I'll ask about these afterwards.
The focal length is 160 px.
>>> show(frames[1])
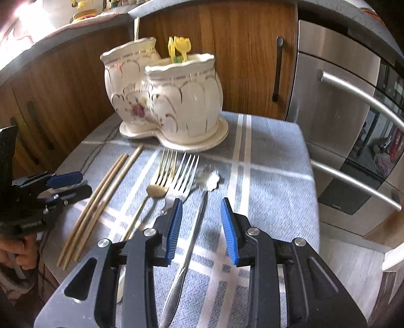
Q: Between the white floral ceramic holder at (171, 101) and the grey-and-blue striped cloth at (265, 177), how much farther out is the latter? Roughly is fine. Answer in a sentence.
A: How much farther the grey-and-blue striped cloth at (265, 177) is than the white floral ceramic holder at (171, 101) from the camera: 3 centimeters.
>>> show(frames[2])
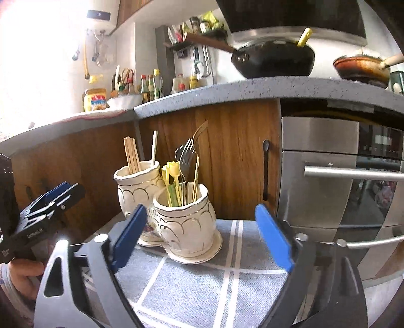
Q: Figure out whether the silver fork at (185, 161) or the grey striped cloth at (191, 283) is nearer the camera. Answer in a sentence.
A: Of the grey striped cloth at (191, 283) and the silver fork at (185, 161), the camera is closer to the grey striped cloth.
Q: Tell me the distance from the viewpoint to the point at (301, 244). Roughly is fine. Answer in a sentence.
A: Measured from the camera, the point at (301, 244) is 6 centimeters away.
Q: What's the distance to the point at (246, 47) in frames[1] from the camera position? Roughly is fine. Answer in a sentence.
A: The camera sees the point at (246, 47) in frames[1] at a depth of 25 centimeters.
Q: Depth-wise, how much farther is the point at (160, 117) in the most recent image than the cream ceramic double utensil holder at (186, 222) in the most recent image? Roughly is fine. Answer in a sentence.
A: The point at (160, 117) in the most recent image is more remote from the camera than the cream ceramic double utensil holder at (186, 222) in the most recent image by 28 centimeters.
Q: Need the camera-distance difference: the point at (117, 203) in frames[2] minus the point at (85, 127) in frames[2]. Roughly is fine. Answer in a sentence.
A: Behind the point at (85, 127) in frames[2], at a greater camera distance, sits the point at (117, 203) in frames[2], by 14 centimeters.
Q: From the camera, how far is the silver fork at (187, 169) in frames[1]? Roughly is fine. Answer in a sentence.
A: Along the camera's viewing axis, the silver fork at (187, 169) in frames[1] is 19 centimeters out.
